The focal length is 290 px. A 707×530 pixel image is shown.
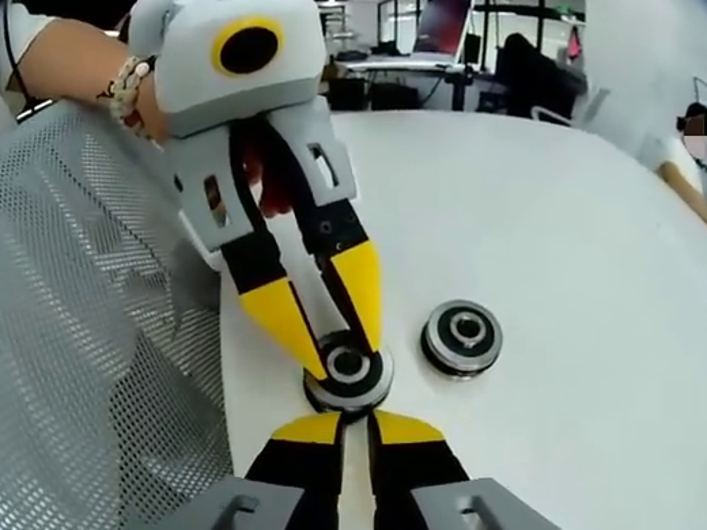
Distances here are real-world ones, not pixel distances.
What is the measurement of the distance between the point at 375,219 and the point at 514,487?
0.217 m

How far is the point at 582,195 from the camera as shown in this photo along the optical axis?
305mm

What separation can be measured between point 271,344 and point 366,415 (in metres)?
0.067

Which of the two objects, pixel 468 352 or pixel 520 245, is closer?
pixel 468 352

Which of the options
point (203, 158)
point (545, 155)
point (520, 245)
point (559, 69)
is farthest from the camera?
point (559, 69)

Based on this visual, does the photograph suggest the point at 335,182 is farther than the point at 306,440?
Yes

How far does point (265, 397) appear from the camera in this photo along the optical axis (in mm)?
131

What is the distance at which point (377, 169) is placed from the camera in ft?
1.039

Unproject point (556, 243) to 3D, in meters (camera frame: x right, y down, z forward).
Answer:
(0.190, -0.020, 0.221)

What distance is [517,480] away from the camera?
0.093 m

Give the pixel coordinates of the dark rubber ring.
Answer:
(317, 390)

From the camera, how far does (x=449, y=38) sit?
0.480 m

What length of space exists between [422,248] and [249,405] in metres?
0.160

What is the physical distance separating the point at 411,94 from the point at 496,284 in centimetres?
216.1

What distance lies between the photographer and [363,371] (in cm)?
12.3

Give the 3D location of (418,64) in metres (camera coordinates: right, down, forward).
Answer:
(0.136, -0.428, 0.495)

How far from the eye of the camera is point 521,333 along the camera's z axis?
15.6 cm

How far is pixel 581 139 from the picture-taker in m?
0.587
